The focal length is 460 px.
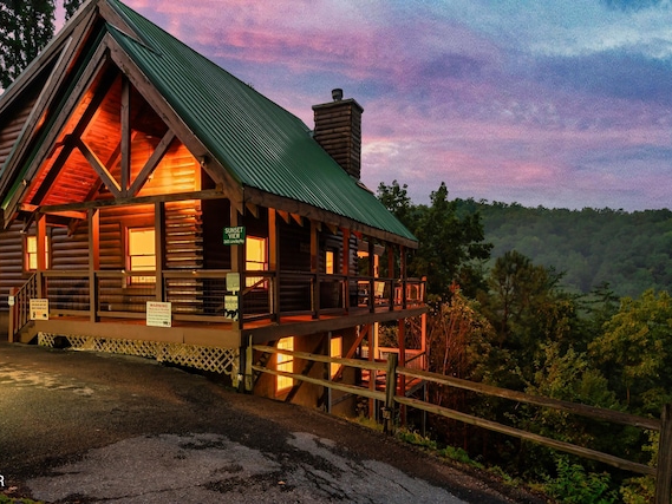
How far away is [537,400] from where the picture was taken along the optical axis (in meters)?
6.63

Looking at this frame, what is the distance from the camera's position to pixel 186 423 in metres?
7.34

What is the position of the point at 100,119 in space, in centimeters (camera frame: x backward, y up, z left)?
(-1239, 356, 632)

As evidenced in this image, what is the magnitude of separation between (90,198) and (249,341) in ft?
24.9

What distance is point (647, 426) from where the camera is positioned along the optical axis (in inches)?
220

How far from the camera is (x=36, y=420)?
695 centimetres

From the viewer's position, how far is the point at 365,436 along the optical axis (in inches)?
306

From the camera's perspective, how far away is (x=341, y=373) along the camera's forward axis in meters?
17.9

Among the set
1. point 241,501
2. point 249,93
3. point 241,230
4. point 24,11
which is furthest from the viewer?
point 24,11

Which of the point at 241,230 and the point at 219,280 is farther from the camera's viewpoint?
the point at 219,280

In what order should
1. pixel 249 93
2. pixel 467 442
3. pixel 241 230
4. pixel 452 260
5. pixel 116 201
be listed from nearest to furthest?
pixel 241 230 < pixel 116 201 < pixel 249 93 < pixel 467 442 < pixel 452 260

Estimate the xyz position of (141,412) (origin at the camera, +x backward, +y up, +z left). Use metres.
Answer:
(-7.69, -2.68, 3.25)

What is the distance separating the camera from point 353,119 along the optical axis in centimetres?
2230

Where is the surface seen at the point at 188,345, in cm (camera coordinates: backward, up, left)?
(-1012, -204, 324)

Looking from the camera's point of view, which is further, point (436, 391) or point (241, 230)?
point (436, 391)

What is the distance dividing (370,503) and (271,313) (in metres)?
6.01

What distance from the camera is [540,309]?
4085 centimetres

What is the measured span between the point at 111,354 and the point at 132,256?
2.85 metres

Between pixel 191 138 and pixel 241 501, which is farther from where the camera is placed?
pixel 191 138

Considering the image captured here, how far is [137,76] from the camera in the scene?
10.2 metres

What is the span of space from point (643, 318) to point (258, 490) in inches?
1683

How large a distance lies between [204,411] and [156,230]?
175 inches

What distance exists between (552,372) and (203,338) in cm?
2538
